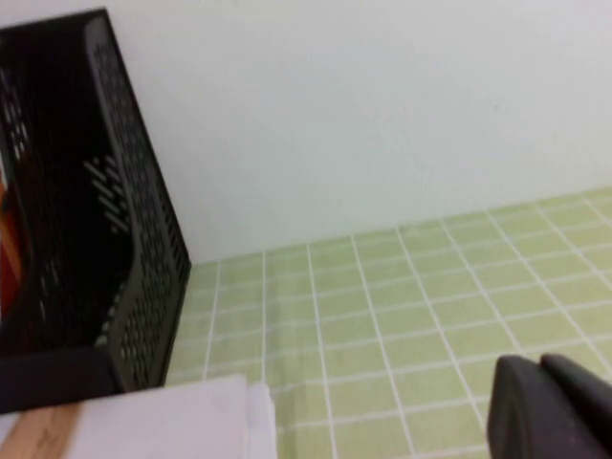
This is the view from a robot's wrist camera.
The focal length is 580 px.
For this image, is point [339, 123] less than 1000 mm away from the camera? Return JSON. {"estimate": true}
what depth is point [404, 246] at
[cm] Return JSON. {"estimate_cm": 56.2}
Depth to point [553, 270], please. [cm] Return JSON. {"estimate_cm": 49.6}
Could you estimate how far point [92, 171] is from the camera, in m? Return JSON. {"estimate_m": 0.547}
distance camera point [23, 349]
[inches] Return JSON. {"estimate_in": 15.4}
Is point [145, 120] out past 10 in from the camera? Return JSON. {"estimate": true}
